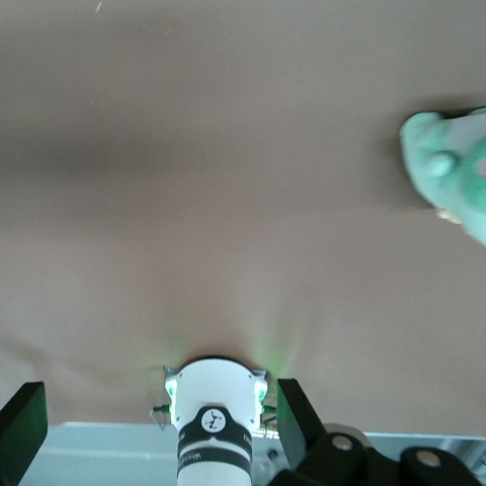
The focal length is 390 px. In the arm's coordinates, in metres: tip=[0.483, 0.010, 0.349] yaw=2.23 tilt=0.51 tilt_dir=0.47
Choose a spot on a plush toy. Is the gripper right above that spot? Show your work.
Plush toy: at (463, 171)
Where the gripper would land: (206, 120)
Offset right in the image ≈ 0.233 m
Offset up in the image ≈ -0.003 m
Image right, in the arm's axes = (cos(yaw), sin(yaw)) = (cos(2.23), sin(2.23)) = (-0.612, 0.790)
Image up, in the arm's axes = (-sin(yaw), cos(yaw)) = (-0.790, -0.612)
Move = offset right × image right + offset up × image up = 0.233 × (-0.612, 0.790) + (-0.003) × (-0.790, -0.612) = (-0.140, 0.186) m
Target = tip + move = (0.483, 0.010) + (-0.140, 0.186) = (0.343, 0.196) m
Length of the move = √((-0.140)² + 0.186²) = 0.233 m
Lined up (within 0.02 m)? 0.233 ≥ 0.02, so no
